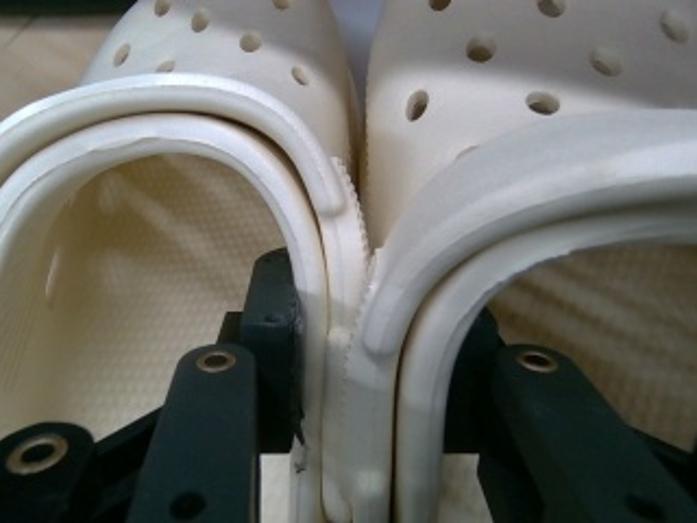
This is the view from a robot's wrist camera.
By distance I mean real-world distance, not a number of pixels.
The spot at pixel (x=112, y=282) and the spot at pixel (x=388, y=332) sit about 148mm from each other.
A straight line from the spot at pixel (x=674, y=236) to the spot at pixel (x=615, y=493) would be 35mm long.
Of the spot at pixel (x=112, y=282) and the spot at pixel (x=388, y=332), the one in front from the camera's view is the spot at pixel (x=388, y=332).
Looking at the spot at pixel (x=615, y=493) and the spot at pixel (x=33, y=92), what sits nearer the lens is the spot at pixel (x=615, y=493).
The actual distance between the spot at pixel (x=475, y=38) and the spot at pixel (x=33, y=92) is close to 296mm.
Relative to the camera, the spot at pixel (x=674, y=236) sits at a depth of 65mm.
